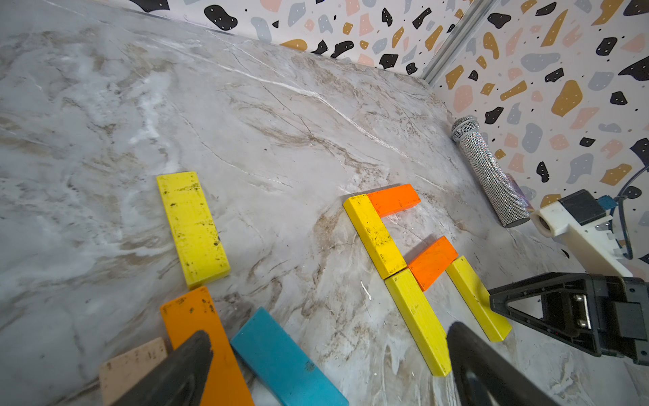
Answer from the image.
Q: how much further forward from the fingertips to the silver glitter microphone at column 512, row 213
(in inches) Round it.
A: Approx. 11 in.
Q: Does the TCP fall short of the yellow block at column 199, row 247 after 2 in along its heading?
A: Yep.
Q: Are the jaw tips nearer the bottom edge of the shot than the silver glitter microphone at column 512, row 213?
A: Yep.
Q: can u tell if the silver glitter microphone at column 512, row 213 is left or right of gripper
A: Right.
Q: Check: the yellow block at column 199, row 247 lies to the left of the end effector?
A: Yep.
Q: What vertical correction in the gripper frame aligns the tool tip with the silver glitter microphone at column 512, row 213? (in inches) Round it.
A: Down by 3 in.
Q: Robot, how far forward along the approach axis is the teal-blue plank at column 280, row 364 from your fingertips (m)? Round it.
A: Approx. 0.03 m.
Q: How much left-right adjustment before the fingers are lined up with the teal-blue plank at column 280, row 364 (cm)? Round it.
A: Left by 3 cm.
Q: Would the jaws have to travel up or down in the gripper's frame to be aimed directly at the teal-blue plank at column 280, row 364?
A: Down.
